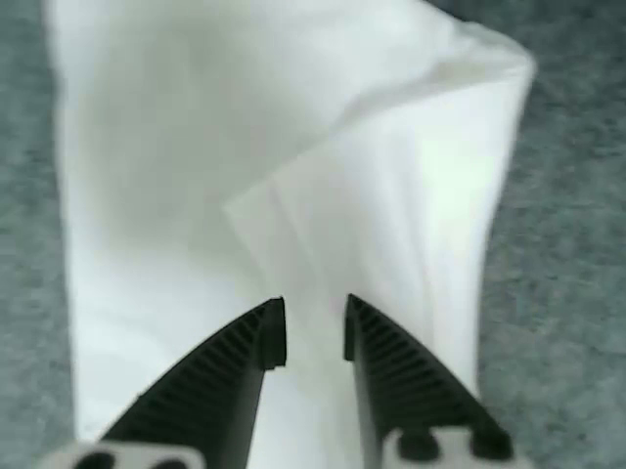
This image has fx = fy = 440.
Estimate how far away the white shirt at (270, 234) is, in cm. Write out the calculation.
Actual size: about 14.8 cm
Endpoints: (65, 234), (486, 234)
Size in the image = 486 - 65 = 421 px
Distance from the camera = focal length * actual size / size in the image = 440 * 14.8 / 421 = 15.5 cm
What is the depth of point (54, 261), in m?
0.165
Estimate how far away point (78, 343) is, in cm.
17.2
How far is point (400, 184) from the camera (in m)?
0.134
